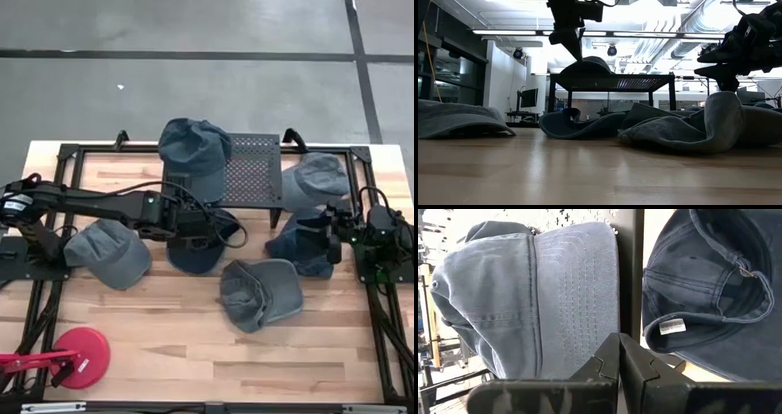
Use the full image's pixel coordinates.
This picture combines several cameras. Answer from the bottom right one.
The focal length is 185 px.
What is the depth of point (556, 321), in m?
0.158
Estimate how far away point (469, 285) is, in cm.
15.2
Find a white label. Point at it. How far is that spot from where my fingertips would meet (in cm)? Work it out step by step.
Where the fingertips would meet: at (618, 345), depth ≈ 11.0 cm
White label: at (672, 328), depth ≈ 23.3 cm
Forward = object depth - fingertip depth = 23.3 - 11.0 = 12.3 cm
Right of the fingertips ≈ 8.0 cm
Down from the fingertips ≈ 0.0 cm
Total distance = sqrt(forward^2 + right^2 + down^2) = sqrt(12.3^2 + 8.0^2 + 0.0^2) = 14.7 cm
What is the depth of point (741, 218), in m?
0.176
